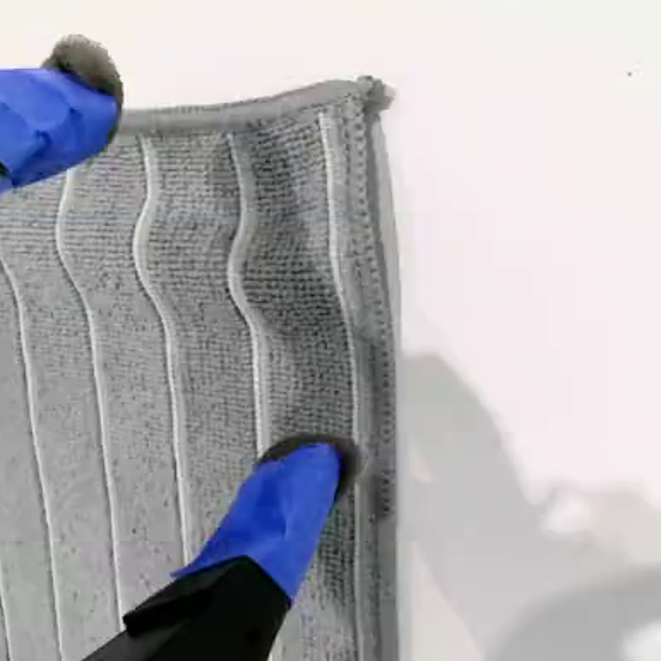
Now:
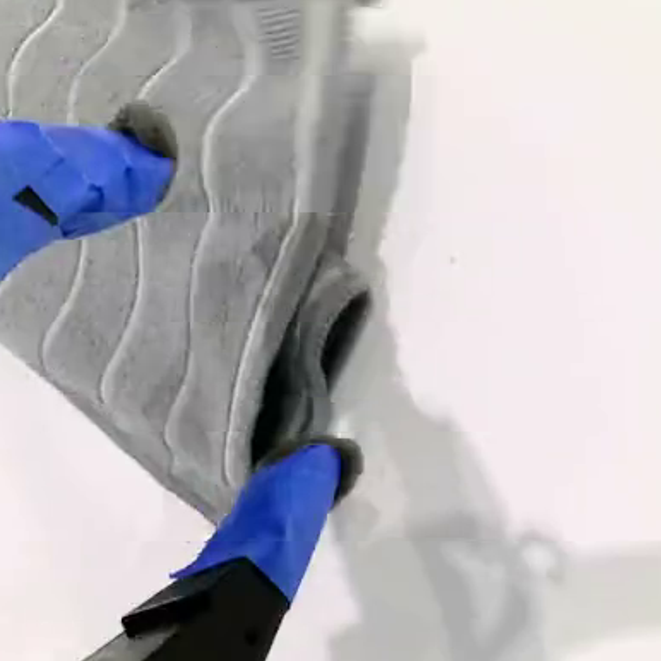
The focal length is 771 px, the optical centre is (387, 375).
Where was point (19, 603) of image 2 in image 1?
out of view
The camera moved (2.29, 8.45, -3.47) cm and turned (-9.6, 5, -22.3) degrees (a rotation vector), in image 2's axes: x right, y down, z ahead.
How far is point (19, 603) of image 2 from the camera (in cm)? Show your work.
In image 1: out of view, so can't triangulate
Depth by eye ~ 25.6 cm
